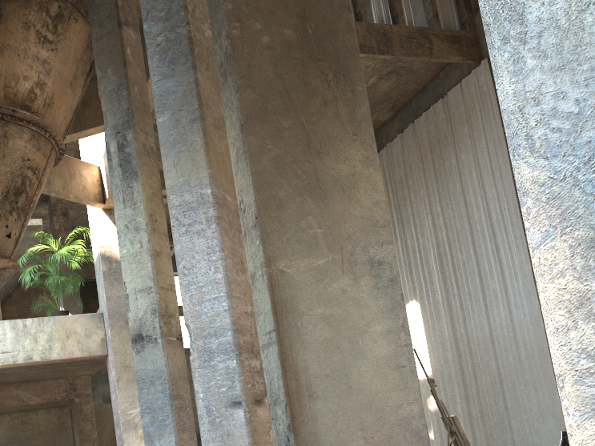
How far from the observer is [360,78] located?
585 cm

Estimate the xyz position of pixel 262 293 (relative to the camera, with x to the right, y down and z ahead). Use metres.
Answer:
(-0.25, 0.50, 5.05)

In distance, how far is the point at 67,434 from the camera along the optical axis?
2539 cm

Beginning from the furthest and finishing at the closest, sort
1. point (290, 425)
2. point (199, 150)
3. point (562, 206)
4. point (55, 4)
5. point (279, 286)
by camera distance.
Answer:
point (55, 4) > point (279, 286) > point (290, 425) > point (199, 150) > point (562, 206)

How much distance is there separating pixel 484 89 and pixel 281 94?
11223 millimetres

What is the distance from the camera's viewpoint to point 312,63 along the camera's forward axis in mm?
5717

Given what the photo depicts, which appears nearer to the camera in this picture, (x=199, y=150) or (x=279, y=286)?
(x=199, y=150)

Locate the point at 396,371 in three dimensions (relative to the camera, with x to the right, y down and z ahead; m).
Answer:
(0.74, 1.10, 5.13)

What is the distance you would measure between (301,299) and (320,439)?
1.01 m

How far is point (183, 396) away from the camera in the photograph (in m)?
5.68

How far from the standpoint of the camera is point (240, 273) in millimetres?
4230

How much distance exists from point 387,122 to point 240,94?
48.2 ft

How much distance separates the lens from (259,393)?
403 centimetres

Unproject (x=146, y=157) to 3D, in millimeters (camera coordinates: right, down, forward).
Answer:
(-1302, -553, 6204)

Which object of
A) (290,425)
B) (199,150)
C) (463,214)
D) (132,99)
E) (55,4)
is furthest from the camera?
(463,214)

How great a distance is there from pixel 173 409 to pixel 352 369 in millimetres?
1548

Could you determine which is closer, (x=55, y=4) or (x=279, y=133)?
(x=279, y=133)

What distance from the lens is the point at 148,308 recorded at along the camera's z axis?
5751mm

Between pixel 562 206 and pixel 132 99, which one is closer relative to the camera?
pixel 562 206

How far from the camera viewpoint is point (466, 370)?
16.3 m

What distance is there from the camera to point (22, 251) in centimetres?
1477

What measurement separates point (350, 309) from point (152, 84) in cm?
205

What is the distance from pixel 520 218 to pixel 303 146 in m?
10.3
